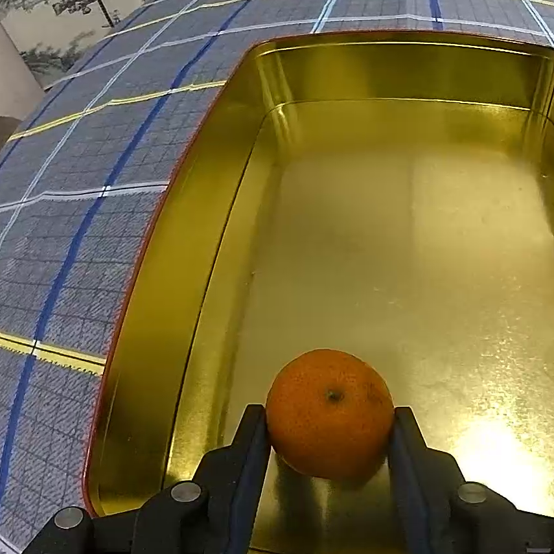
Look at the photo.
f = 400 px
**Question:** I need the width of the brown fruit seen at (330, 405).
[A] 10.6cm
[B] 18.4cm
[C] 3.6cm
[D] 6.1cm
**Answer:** [C] 3.6cm

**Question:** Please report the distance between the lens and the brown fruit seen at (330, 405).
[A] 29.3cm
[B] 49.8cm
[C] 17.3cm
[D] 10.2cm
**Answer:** [D] 10.2cm

